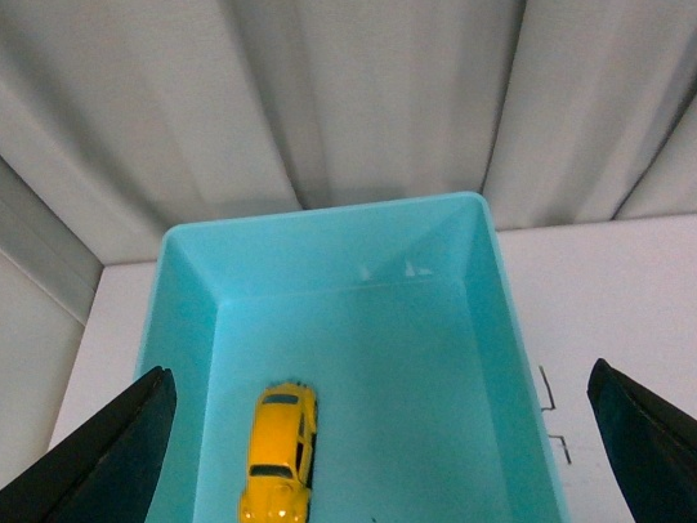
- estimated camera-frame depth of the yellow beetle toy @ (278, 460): 0.332 m
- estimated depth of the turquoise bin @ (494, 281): 0.348 m
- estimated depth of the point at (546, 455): 0.268 m
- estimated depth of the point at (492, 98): 0.354 m
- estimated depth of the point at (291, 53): 0.317 m
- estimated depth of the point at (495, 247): 0.344 m
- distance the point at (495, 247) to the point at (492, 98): 0.103 m
